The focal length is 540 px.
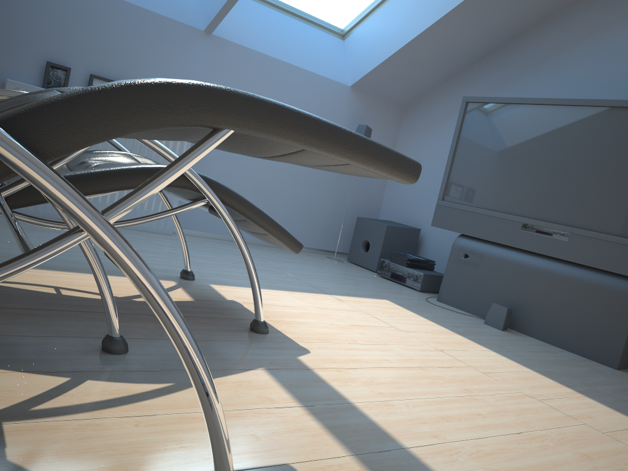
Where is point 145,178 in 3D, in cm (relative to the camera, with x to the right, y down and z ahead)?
(-55, -18, 176)

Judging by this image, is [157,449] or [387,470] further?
[387,470]

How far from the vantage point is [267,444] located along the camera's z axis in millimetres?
1223

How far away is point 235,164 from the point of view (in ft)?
14.1

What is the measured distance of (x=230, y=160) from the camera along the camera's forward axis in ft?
14.0

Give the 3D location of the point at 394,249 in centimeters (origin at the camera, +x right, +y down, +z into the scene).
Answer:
(67, 12, 457)

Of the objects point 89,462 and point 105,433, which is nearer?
point 89,462

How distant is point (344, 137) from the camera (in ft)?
3.27

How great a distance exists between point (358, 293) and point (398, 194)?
1912mm

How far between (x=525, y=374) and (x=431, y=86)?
3148 millimetres

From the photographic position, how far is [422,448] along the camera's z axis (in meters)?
1.39

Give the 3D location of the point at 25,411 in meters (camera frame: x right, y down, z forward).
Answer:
(-0.60, 0.37, 1.13)

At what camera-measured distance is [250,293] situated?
8.85 feet

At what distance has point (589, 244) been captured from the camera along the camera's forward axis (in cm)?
310

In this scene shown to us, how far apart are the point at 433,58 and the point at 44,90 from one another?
12.2 feet

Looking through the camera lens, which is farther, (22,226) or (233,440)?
(22,226)

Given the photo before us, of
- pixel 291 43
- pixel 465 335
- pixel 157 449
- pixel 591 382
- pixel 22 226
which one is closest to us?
pixel 157 449

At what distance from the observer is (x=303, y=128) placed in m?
0.94

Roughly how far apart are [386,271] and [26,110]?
3.72 meters

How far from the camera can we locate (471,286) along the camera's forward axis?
11.8 ft

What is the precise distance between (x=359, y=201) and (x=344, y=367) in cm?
330

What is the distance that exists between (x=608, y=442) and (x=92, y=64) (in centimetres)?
353

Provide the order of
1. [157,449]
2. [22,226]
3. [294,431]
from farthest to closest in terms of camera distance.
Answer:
1. [22,226]
2. [294,431]
3. [157,449]
